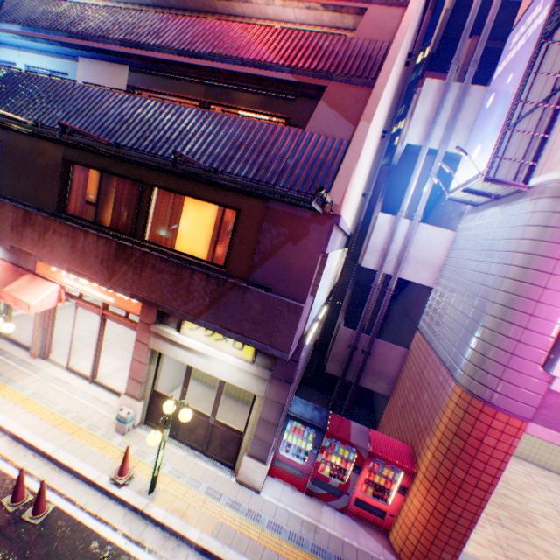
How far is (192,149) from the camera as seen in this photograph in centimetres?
615

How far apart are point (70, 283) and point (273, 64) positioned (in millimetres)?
8446

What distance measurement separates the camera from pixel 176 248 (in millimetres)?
8391

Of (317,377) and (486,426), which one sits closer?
(486,426)

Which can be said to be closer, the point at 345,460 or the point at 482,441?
the point at 482,441

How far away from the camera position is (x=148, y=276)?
6.41 metres

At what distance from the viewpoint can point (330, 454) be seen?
7.47m

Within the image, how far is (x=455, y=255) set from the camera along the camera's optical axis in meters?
9.03

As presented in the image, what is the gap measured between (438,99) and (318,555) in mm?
13200

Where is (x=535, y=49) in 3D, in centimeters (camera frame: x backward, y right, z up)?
(-579, 530, 477)

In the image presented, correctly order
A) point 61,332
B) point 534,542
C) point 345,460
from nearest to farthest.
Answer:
point 345,460
point 534,542
point 61,332

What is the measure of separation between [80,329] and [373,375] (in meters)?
12.7

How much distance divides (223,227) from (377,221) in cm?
595

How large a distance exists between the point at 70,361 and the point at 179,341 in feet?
17.6

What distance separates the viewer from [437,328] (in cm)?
845

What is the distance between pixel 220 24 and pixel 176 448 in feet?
40.9

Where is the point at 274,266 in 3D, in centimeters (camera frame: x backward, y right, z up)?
(-571, -12, 28)

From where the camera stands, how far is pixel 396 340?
1284 centimetres

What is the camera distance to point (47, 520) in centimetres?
574

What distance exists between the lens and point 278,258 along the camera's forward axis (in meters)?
5.67

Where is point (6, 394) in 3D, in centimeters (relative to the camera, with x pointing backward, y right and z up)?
(-810, -791, -330)

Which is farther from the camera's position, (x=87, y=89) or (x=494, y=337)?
(x=87, y=89)

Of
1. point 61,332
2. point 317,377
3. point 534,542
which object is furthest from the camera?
point 317,377
